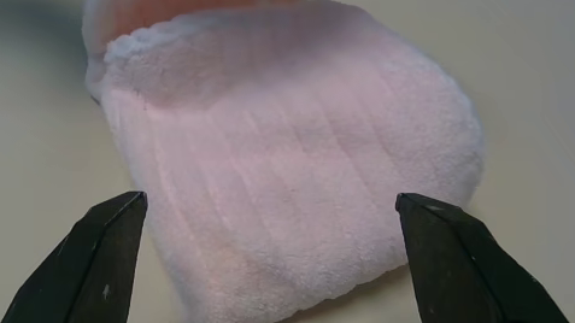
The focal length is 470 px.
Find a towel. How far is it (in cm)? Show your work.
Location: (273, 117)
Opposite edges: (112, 129), (377, 22)
Size in the image = √((377 − 112)² + (129 − 22)²) = 286 px
Physical size ≈ 13.1 cm
Depth = focal length × physical size ÷ size in the image = 470 × 13.1 ÷ 286 = 21.5 cm
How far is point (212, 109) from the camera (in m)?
0.211
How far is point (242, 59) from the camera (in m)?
0.215
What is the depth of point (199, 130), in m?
0.205
